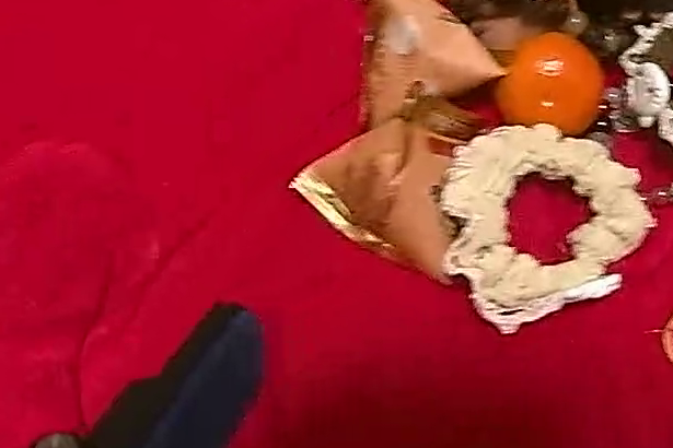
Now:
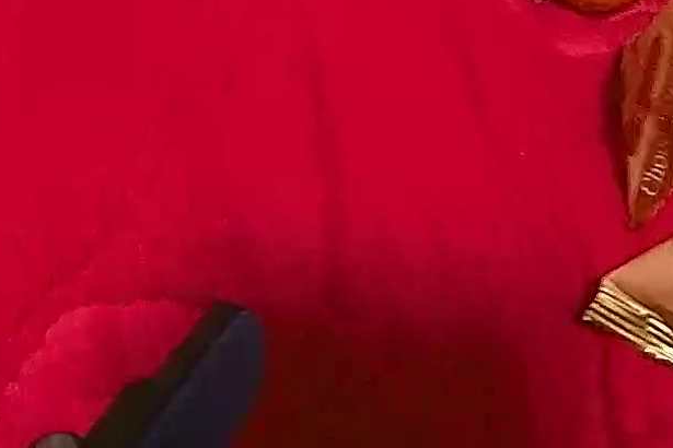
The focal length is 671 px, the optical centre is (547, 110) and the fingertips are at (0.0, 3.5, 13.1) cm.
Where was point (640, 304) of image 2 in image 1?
[328, 187]
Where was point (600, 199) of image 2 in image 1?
[341, 125]
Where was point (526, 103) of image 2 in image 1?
[320, 63]
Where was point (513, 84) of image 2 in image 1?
[317, 51]
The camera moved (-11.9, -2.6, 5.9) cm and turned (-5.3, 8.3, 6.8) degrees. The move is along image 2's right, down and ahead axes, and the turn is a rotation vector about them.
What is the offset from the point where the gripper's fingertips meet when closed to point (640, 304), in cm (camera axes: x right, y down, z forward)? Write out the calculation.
Match in image 1: (328, 187)
Lens distortion: small
Corrected for the turn = (328, 187) rotated by (5.3, -8.3, -6.8) degrees = (225, 160)
Parallax in x = 225 − 640 = -415 px
Pixels from centre = 225 − 547 = -322 px
Depth = (focal length × move right − pixels from centre × move ahead) / parallax = (671 × (-11.9) − (-322) × 5.9) / (-415) = (-7984.9 − (-1899.8)) / (-415) = -6085.1 / (-415) = 14.7 cm
Right of the camera ≈ 2.1 cm
Down from the camera ≈ 4.4 cm
Offset = (right, down, depth) − fingertips = (2.1, 4.4, 14.7) − (0.0, 3.5, 13.1) = (2.1, 0.9, 1.6) cm
Between the fingers? maybe
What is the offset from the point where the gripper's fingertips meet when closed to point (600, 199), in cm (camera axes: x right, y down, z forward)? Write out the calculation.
Match in image 1: (341, 125)
Lens distortion: small
Corrected for the turn = (341, 125) rotated by (5.3, -8.3, -6.8) degrees = (229, 94)
Parallax in x = 229 − 600 = -371 px
Pixels from centre = 229 − 547 = -318 px
Depth = (focal length × move right − pixels from centre × move ahead) / parallax = (671 × (-11.9) − (-318) × 5.9) / (-371) = (-7984.9 − (-1876.2)) / (-371) = -6108.7 / (-371) = 16.5 cm
Right of the camera = (x − centre x) × depth / focal length = (600 − 547) × 16.5 / 671 = 1.3 cm
Down from the camera = (y − centre y) × depth / focal length = (199 − 110) × 16.5 / 671 = 2.2 cm
Offset = (right, down, depth) − fingertips = (1.3, 2.2, 16.5) − (0.0, 3.5, 13.1) = (1.3, -1.3, 3.4) cm
Between the fingers? no
